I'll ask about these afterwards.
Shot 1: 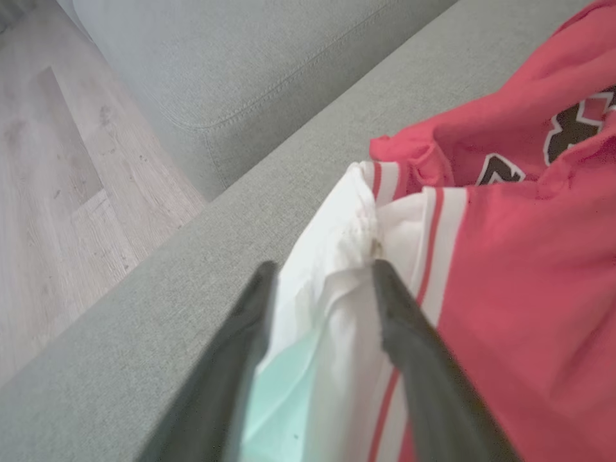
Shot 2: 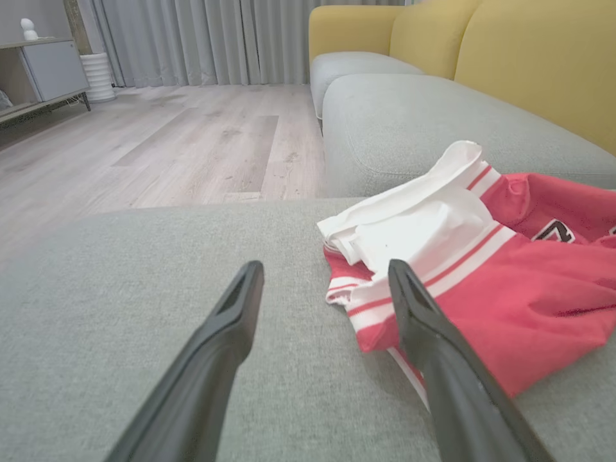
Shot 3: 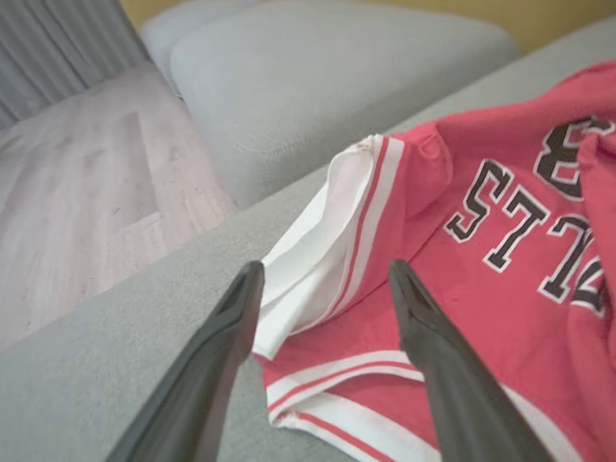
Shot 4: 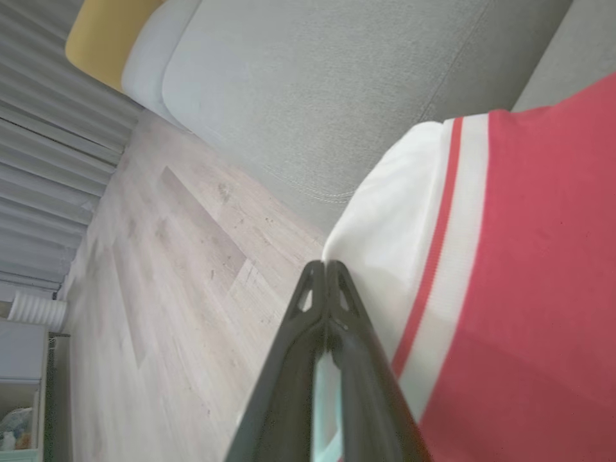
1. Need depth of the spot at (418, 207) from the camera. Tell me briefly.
The camera is 0.12 m from the spot at (418, 207).
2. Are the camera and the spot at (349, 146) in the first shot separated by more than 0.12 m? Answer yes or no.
Yes.
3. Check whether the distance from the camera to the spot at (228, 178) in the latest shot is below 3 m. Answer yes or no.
Yes.
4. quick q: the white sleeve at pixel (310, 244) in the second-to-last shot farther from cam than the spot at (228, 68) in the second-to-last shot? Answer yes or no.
No.
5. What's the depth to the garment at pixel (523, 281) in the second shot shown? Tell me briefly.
0.19 m.
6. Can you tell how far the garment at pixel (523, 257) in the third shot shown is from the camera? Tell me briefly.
That's 0.17 m.
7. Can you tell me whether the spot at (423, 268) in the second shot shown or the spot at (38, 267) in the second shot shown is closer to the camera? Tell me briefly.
It looks like the spot at (423, 268) in the second shot shown is nearer.
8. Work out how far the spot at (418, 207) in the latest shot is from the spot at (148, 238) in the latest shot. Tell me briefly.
roughly 1.84 m
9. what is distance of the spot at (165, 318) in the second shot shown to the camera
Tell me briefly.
Looks like 0.22 m.
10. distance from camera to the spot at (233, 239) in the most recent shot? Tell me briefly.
Approximately 1.12 m.
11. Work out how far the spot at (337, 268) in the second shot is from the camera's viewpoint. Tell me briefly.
It's roughly 0.24 m from the lens.
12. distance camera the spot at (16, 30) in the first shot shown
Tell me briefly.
Approximately 2.16 m.
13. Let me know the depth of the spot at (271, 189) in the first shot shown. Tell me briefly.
0.25 m or so.
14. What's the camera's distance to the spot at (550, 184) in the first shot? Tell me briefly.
Its depth is about 0.15 m.
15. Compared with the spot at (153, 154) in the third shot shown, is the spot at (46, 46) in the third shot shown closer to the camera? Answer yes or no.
No.
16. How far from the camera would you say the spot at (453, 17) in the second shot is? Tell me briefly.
Roughly 1.43 m.
